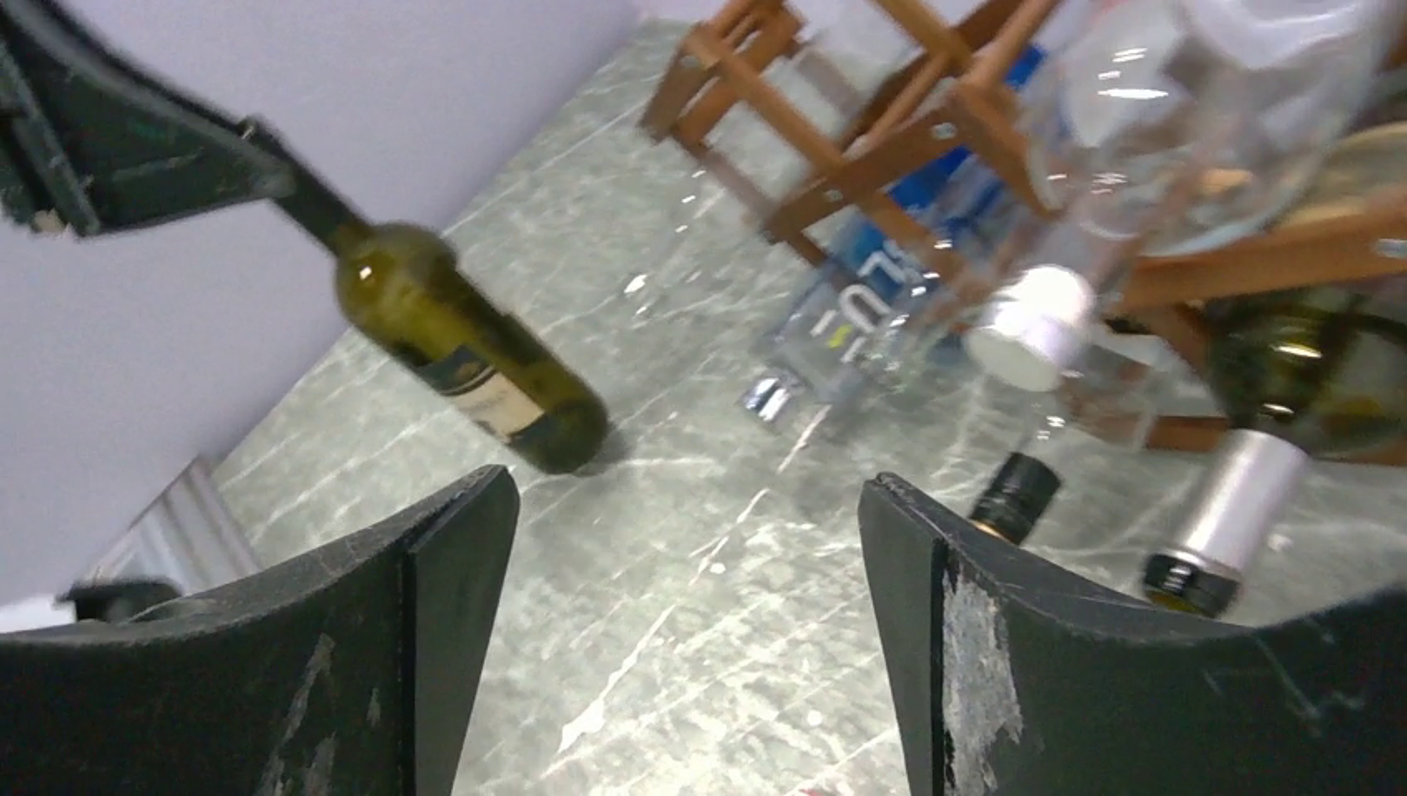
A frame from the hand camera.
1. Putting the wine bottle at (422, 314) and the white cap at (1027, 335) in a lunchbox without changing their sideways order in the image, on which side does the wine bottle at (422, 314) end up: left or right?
left
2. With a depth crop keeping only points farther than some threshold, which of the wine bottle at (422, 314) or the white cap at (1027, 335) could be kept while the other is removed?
the wine bottle
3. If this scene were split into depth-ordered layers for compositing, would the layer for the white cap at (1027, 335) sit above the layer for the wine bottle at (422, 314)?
yes
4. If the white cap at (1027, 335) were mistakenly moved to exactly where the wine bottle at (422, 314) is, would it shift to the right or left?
left
